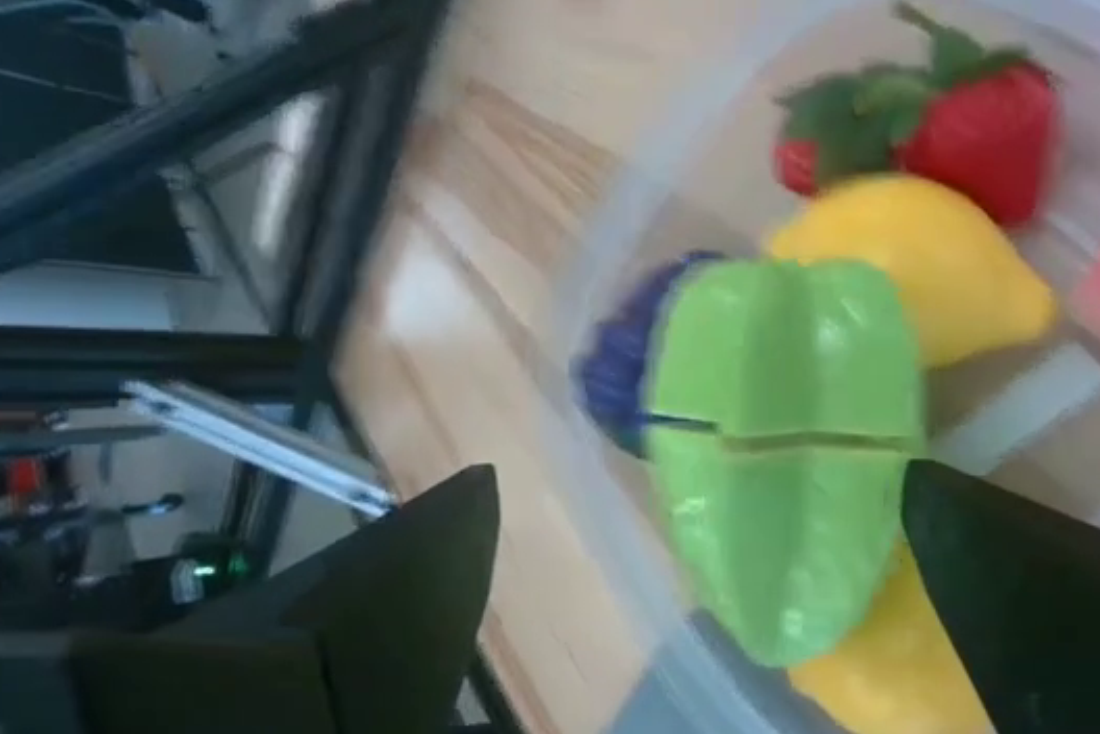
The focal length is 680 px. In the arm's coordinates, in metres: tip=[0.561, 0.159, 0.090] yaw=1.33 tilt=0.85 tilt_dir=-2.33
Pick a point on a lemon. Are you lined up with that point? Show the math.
Lemon: at (896, 222)
Going straight down, the gripper lands at: (741, 480)
Gap right in the picture ≈ 0.009 m
Gap up in the picture ≈ 0.051 m
Picture right, in the arm's axes = (cos(yaw), sin(yaw)) = (cos(1.33), sin(1.33)) = (0.238, 0.971)
Picture up, in the arm's axes = (-sin(yaw), cos(yaw)) = (-0.971, 0.238)
Move = gap right · picture right + gap up · picture up = 0.009 · (0.238, 0.971) + 0.051 · (-0.971, 0.238) = (-0.047, 0.021) m
Goal = tip + move = (0.561, 0.159) + (-0.047, 0.021) = (0.514, 0.180) m
Length of the move = √((-0.047)² + 0.021²) = 0.051 m
Lined up (within 0.02 m)? 0.051 ≥ 0.02, so no
